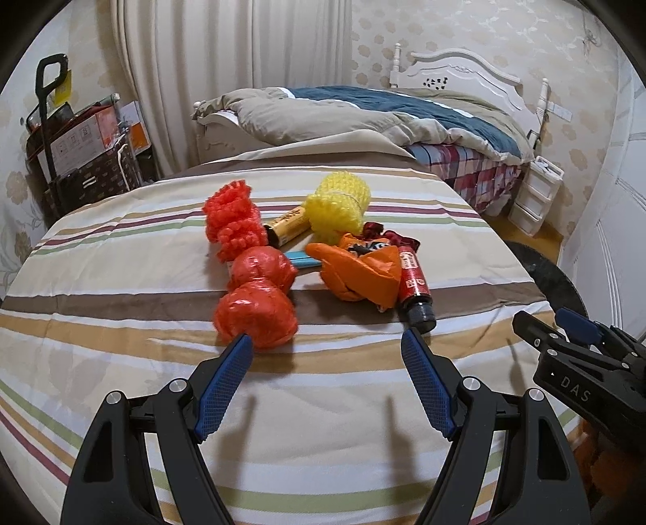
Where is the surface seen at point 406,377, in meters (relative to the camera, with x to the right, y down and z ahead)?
(0.051, 0.065, 0.137)

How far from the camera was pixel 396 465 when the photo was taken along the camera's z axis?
99 millimetres

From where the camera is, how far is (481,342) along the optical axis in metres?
0.15

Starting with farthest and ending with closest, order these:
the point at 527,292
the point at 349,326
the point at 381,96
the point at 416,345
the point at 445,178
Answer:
the point at 381,96
the point at 445,178
the point at 527,292
the point at 349,326
the point at 416,345

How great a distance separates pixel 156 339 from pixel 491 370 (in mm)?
241

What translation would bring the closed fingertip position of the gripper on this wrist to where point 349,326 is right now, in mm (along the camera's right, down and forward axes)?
(17, 3, 33)

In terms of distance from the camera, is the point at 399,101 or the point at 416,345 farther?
the point at 399,101

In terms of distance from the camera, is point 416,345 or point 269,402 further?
point 269,402

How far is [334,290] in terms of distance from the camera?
0.17m

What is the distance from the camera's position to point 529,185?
1.24 metres

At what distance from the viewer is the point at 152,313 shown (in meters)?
0.16

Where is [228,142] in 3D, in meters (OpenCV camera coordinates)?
(-0.421, -0.566, 0.924)

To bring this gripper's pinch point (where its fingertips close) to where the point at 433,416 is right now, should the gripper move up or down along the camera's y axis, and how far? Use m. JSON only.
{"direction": "down", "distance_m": 0.018}

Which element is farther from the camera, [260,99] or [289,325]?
[260,99]

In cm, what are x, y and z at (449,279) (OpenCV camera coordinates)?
(10.9, 0.7, 19.6)

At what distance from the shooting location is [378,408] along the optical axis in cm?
12.4

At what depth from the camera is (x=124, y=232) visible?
0.24 metres

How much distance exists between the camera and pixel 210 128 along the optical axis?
112.0cm

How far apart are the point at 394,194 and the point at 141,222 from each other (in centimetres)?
32.9

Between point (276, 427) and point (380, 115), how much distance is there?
56.3cm

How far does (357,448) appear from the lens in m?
0.11

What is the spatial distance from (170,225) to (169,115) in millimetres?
1724

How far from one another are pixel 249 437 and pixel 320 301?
0.10m

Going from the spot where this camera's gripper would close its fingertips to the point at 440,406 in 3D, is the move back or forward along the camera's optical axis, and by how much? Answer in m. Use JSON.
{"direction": "back", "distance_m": 0.062}

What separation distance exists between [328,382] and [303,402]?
19 mm

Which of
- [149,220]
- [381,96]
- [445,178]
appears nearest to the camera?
[149,220]

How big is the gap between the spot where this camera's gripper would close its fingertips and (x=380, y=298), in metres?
0.05
